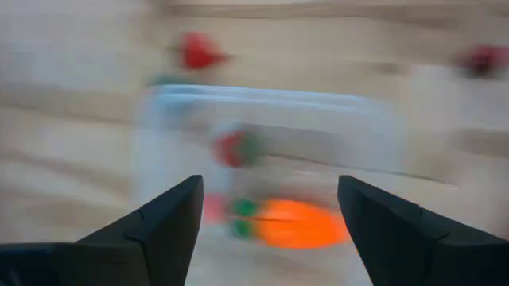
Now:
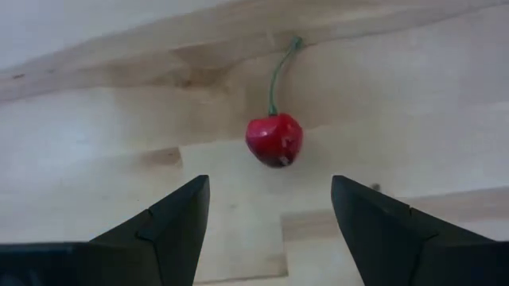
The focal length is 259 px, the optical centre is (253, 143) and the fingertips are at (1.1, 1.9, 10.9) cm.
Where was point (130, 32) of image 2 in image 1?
out of view
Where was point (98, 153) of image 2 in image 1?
[342, 57]
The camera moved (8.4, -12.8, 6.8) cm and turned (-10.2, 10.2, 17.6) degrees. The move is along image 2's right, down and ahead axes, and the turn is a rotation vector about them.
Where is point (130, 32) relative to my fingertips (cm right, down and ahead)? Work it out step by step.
In image 1: out of view, so can't triangulate
Estimated depth ≈ 11.2 cm
Right of the camera = (x - centre x) · depth / focal length = (130 - 253) · 11.2 / 259 = -5.3 cm
Down from the camera = (y - centre y) · depth / focal length = (32 - 143) · 11.2 / 259 = -4.8 cm
From the fingertips = (right, down, depth) - fingertips = (-5.3, -4.8, 11.2) - (1.1, 1.9, 10.9) = (-6.4, -6.7, 0.3) cm
If I closed now, would that point be between the fingertips? no
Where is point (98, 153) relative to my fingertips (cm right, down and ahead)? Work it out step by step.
In image 1: (342, 57)
Lens distortion: small
Corrected for the turn = (342, 57) rotated by (10.2, -10.2, -17.6) degrees = (261, -11)
Disparity in y = -11 - 153 = -164 px
Pixels from centre = -11 - 143 = -154 px
Depth = (focal length · move down - pixels from centre · move ahead) / disparity = (259 · (-12.8) - (-154) · 6.8) / (-164) = (-3315.2 - (-1047.2)) / (-164) = -2268 / (-164) = 13.8 cm
Right of the camera = (x - centre x) · depth / focal length = (98 - 253) · 13.8 / 259 = -8.3 cm
Down from the camera = (y - centre y) · depth / focal length = (153 - 143) · 13.8 / 259 = 0.5 cm
From the fingertips = (right, down, depth) - fingertips = (-8.3, 0.5, 13.8) - (1.1, 1.9, 10.9) = (-9.4, -1.4, 2.9) cm
If I closed now, would that point be between the fingertips? no
